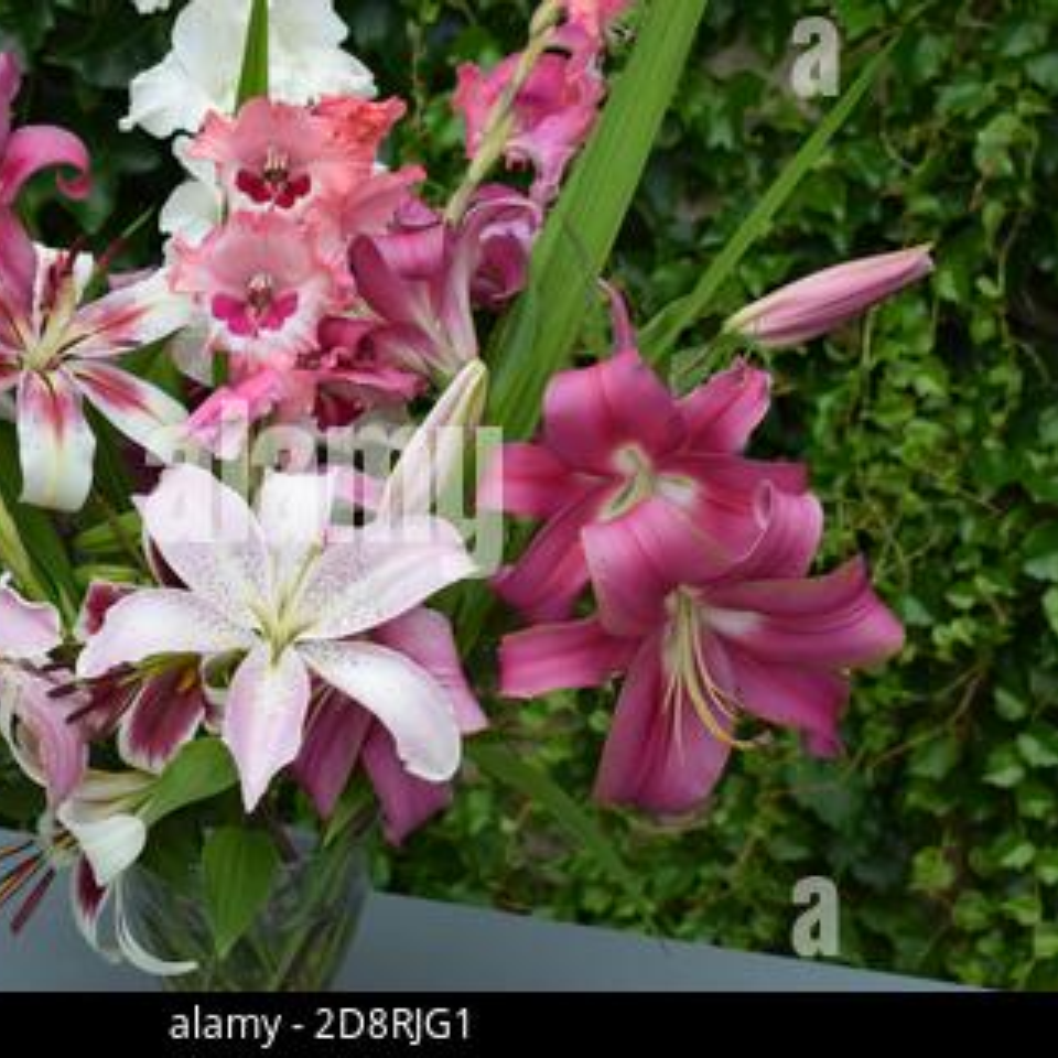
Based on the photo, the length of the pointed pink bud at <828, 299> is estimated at 11 cm.
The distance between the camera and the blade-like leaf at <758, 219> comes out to 181 cm.
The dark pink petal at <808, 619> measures 4 cm across.
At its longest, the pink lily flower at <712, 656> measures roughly 20 cm.
